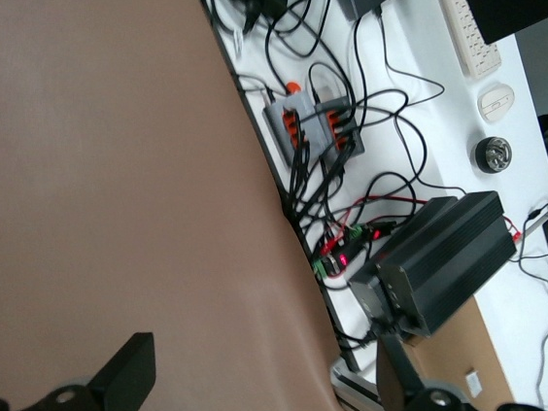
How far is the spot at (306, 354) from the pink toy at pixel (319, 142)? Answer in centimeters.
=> Not in this picture
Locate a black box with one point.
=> (433, 264)
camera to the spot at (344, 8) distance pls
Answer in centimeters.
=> 62.3
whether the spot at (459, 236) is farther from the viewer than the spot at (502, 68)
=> No
